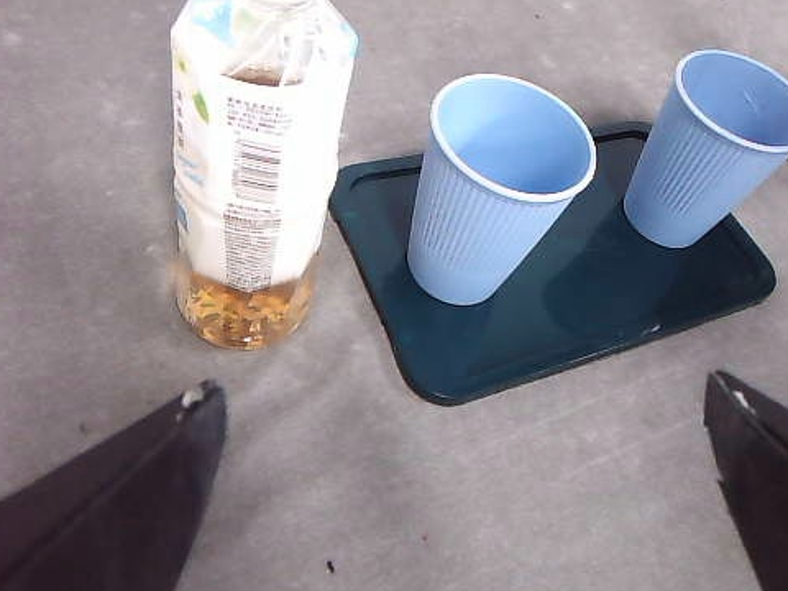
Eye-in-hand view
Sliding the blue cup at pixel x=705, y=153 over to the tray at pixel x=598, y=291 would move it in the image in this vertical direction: down.
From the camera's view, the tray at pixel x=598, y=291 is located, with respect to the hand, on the right.
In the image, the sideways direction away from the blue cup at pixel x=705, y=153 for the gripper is left.
